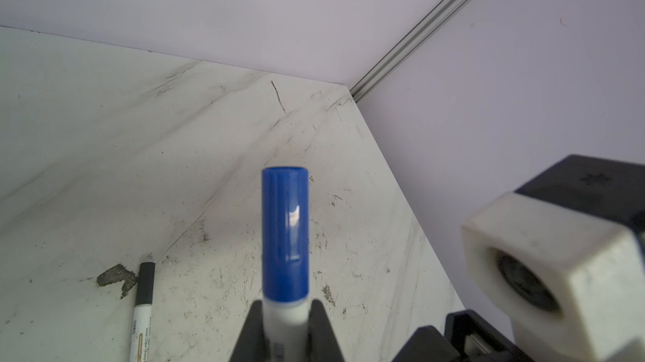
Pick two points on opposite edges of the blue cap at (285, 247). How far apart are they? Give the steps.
Actual span ≈ 3.3 cm
Edges: (285, 167), (285, 302)
Span in pixels = 302 − 167 = 135 px
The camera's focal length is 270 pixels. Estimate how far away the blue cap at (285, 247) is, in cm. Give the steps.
Distance = focal length × actual span ÷ span in pixels = 270 × 3.3 ÷ 135 = 6.6 cm
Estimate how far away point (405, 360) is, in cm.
11.9
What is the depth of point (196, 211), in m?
0.32
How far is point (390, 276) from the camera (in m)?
0.47
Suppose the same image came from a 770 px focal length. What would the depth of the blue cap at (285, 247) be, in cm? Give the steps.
Distance = focal length × actual span ÷ span in pixels = 770 × 3.3 ÷ 135 = 18.8 cm
